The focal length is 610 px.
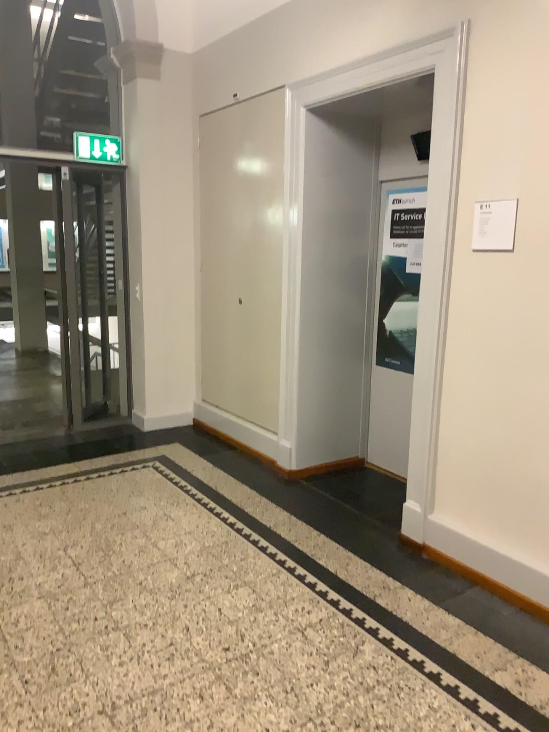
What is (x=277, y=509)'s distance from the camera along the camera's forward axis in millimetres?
3576

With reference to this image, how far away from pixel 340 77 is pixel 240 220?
1353mm

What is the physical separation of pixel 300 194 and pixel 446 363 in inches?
58.9

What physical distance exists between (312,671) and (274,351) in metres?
2.23

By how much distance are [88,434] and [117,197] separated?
1925 mm

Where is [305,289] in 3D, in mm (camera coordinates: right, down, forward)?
(208, -440, 3867)

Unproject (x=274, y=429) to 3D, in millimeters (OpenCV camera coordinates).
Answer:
(8, 488, 4176)

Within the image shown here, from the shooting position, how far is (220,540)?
3176 mm

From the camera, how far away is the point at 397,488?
3887 millimetres

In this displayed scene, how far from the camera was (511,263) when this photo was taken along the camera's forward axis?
8.51ft

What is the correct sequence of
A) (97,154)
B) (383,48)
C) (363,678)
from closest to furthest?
(363,678) < (383,48) < (97,154)

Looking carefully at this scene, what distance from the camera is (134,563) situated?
2.92 meters

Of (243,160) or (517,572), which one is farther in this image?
(243,160)

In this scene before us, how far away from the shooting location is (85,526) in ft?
10.8

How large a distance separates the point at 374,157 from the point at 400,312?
105 centimetres

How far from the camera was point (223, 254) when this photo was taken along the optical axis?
4688 millimetres

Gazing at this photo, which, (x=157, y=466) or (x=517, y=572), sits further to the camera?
(x=157, y=466)

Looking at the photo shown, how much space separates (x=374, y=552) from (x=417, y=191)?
2.18 metres

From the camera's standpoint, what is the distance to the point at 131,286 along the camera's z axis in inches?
191

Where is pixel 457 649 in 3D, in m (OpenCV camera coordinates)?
(0.71, 1.13, 2.35)

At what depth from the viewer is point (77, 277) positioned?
4871 mm

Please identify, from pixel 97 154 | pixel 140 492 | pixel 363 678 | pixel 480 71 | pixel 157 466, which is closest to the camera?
pixel 363 678
